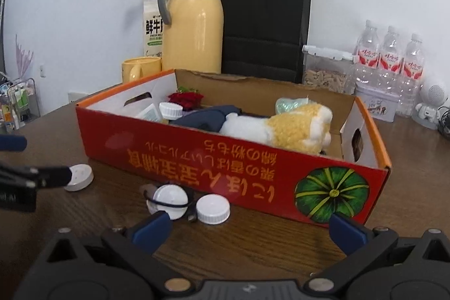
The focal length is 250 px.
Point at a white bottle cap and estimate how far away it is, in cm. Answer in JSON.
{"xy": [212, 208], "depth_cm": 20.4}
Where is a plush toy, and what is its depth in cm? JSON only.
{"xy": [302, 129], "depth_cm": 22.2}
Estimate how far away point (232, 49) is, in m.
0.58
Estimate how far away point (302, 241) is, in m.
0.19
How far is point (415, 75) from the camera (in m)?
0.49
